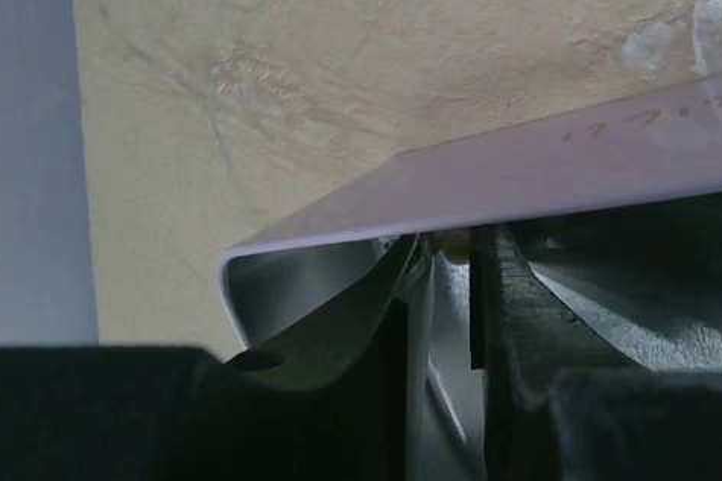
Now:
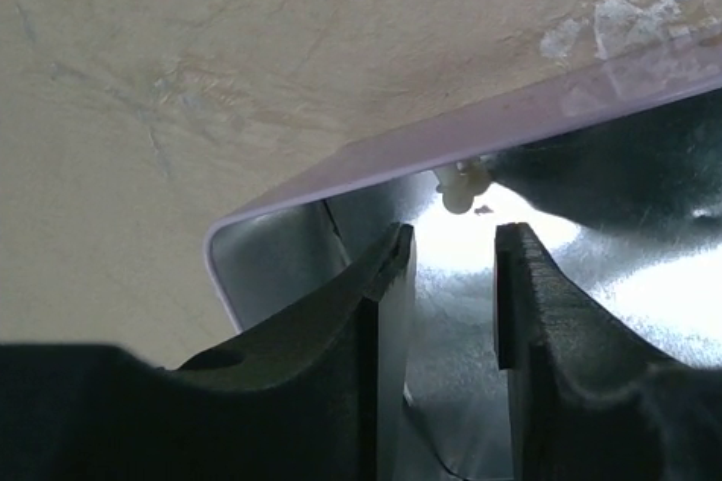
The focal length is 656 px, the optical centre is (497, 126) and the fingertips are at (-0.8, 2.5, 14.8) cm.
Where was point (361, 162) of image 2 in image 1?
[387, 192]
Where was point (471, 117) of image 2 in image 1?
[526, 152]
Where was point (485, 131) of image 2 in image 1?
[537, 179]
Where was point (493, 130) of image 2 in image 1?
[547, 178]
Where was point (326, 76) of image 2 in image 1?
[375, 75]
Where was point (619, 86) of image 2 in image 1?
out of view
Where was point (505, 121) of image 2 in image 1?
[566, 161]
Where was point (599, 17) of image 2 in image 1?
[699, 20]
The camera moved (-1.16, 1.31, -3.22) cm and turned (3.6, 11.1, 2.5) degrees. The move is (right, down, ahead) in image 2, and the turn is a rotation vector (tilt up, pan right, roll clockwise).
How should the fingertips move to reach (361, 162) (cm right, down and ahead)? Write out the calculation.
Match in image 1: (387, 192)
Lens distortion: small
With the camera's turn undone = (387, 192) rotated by (-3.6, -11.1, -2.5) degrees = (253, 247)
Disparity in x = 253 − 361 = -108 px
Pixels from centre = 253 − 497 = -244 px
Depth = (focal length × move right − pixels from centre × move ahead) ÷ disparity = (656 × (-1.16) − (-244) × (-3.22)) ÷ (-108) = (-760.96 − 785.68) ÷ (-108) = -1546.64 ÷ (-108) = 14.3 cm
Right of the camera = (x − centre x) × depth ÷ focal length = (361 − 497) × 14.3 ÷ 656 = -3.0 cm
Down from the camera = (y − centre y) × depth ÷ focal length = (162 − 126) × 14.3 ÷ 656 = 0.8 cm
From the fingertips = (right, down, depth) − fingertips = (-3.0, 0.8, 14.3) − (-0.8, 2.5, 14.8) = (-2.2, -1.7, -0.5) cm
Between the fingers? maybe
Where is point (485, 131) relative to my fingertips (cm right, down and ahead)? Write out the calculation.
Match in image 1: (537, 179)
Lens distortion: small
With the camera's turn undone = (537, 179) rotated by (-3.6, -11.1, -2.5) degrees = (412, 222)
Disparity in y = 222 − 131 = 91 px
Pixels from centre = 222 − 126 = 96 px
Depth = (focal length × move down − pixels from centre × move ahead) ÷ disparity = (656 × 1.31 − 96 × (-3.22)) ÷ 91 = (859.36 − (-309.12)) ÷ 91 = 1168.48 ÷ 91 = 12.8 cm
Right of the camera = (x − centre x) × depth ÷ focal length = (485 − 497) × 12.8 ÷ 656 = -0.2 cm
Down from the camera = (y − centre y) × depth ÷ focal length = (131 − 126) × 12.8 ÷ 656 = 0.1 cm
From the fingertips = (right, down, depth) − fingertips = (-0.2, 0.1, 12.8) − (-0.8, 2.5, 14.8) = (0.6, -2.4, -2.0) cm
Between the fingers? no
